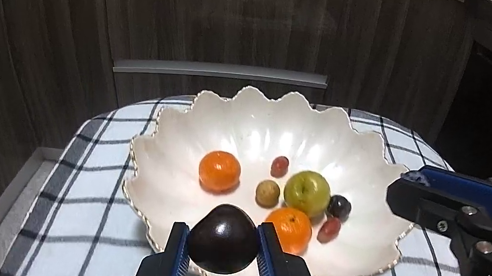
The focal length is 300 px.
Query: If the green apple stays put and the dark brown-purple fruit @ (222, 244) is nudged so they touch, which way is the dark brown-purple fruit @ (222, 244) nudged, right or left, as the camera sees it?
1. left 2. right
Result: 2
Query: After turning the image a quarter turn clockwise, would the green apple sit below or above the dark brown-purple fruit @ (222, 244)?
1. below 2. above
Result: 1
